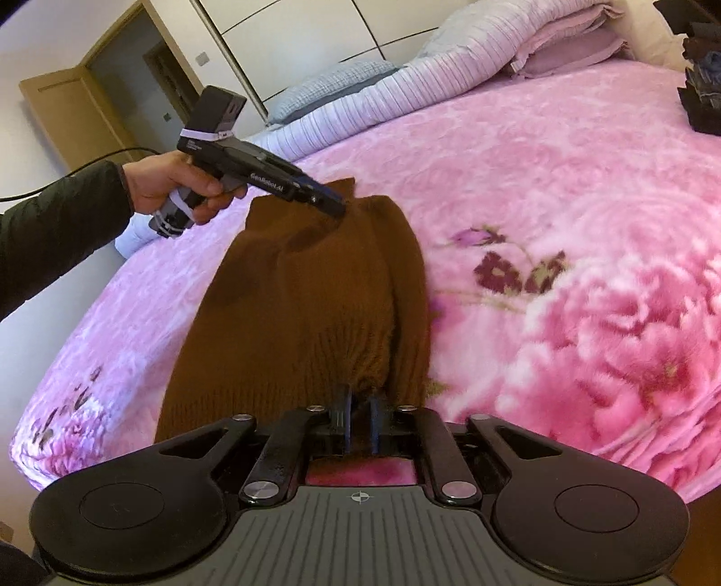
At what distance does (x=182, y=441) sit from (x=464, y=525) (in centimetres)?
6.6

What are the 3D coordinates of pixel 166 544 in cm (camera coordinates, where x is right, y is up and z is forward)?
(-3.2, -3.8, 3.8)

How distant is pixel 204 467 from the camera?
0.060 m

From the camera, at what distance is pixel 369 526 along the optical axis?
0.048 meters

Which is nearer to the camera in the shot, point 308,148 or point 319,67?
point 308,148

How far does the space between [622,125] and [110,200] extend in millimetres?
708

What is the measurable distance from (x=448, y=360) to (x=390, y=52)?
2130mm

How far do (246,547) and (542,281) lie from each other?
0.221 metres

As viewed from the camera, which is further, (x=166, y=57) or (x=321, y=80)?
(x=166, y=57)

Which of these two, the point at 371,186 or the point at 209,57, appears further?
the point at 209,57

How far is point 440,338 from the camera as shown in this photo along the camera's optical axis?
0.211 m

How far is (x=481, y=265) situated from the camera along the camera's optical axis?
0.243 m

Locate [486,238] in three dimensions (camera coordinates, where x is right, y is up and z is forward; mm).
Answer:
(102, 62, 266)

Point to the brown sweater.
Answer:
[311,310]

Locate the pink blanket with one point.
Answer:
(563, 180)

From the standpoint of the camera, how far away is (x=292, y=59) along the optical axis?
63.41 inches

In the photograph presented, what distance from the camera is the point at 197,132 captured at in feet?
0.917

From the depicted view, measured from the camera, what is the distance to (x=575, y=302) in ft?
0.588

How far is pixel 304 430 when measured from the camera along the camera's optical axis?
82mm
